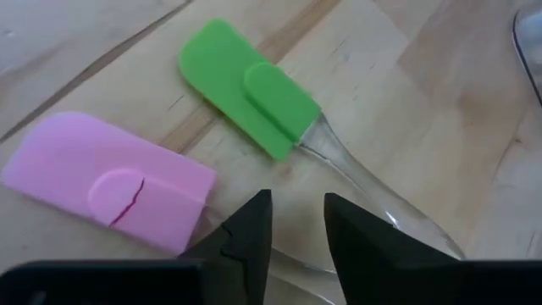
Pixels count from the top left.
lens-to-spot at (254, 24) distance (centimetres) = 11
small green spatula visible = True
